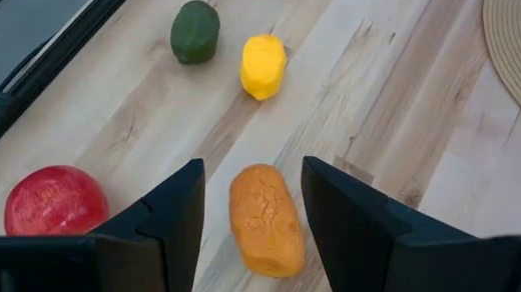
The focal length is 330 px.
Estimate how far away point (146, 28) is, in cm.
40.2
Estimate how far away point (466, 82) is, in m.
0.335
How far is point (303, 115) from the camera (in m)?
0.339
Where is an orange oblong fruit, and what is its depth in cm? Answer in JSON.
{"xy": [265, 219], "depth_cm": 25.5}
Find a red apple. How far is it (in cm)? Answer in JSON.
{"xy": [55, 203], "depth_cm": 25.8}
